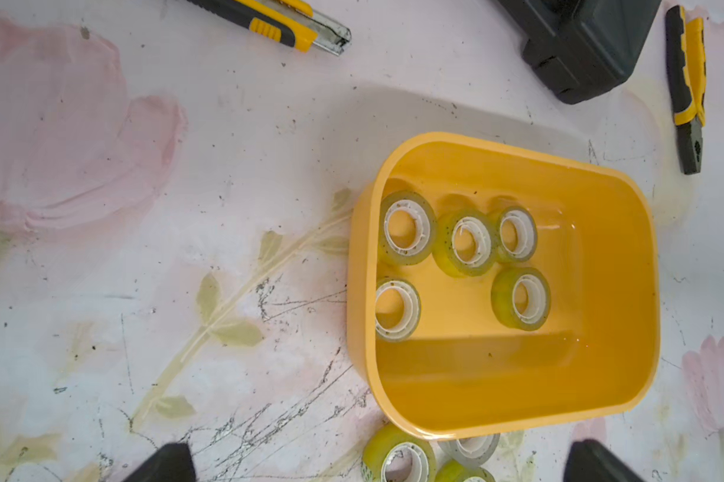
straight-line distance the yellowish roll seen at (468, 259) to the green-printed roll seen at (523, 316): 7 cm
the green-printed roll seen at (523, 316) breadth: 5 cm
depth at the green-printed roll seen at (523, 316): 31 cm
